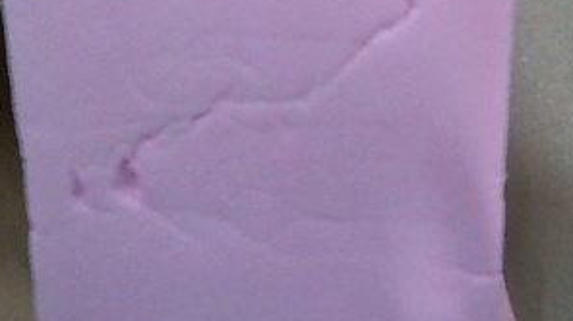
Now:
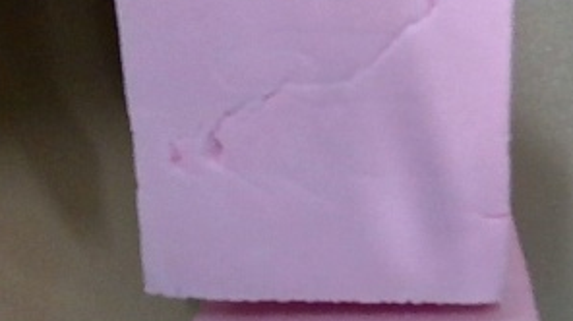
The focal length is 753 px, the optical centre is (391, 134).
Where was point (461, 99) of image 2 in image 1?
[446, 127]
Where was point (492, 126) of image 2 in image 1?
[484, 162]
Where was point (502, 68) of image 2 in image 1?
[498, 89]
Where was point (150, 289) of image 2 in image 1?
out of view
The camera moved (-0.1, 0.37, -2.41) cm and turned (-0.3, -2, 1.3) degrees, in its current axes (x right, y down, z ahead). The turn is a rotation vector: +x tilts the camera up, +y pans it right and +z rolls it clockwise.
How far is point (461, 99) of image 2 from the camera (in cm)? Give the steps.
In image 1: (446, 127)
Lens distortion: small
Corrected for the turn = (446, 127) rotated by (0.3, 2, -1.3) degrees = (472, 121)
Shift in y = 121 - 99 = 22 px
Pixels from centre = 121 - 134 = -13 px
Depth = (focal length · move down - pixels from centre · move ahead) / shift = (753 · 0.37 - (-13) · (-2.41)) / 22 = (278.61 - 31.33) / 22 = 247.28 / 22 = 11.2 cm
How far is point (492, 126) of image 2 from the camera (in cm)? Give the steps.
In image 1: (484, 162)
Lens distortion: small
Corrected for the turn = (484, 162) rotated by (0.3, 2, -1.3) degrees = (511, 156)
Shift in y = 156 - 126 = 30 px
Pixels from centre = 156 - 134 = 22 px
Depth = (focal length · move down - pixels from centre · move ahead) / shift = (753 · 0.37 - 22 · (-2.41)) / 30 = (278.61 - (-53.02)) / 30 = 331.63 / 30 = 11.1 cm
